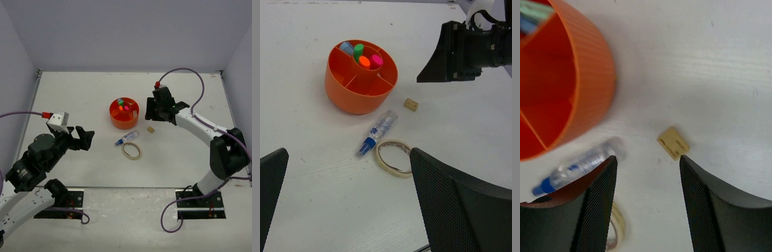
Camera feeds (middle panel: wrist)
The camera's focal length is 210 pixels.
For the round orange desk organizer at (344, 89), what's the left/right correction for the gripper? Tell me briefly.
Something like 1.6 centimetres to the left.
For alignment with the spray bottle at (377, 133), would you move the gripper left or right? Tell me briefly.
From what I can see, right.
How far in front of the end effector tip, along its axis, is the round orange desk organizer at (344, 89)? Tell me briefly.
Still 22.9 centimetres.
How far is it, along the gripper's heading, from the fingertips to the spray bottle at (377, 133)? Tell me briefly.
Roughly 20.4 centimetres ahead of the tips.
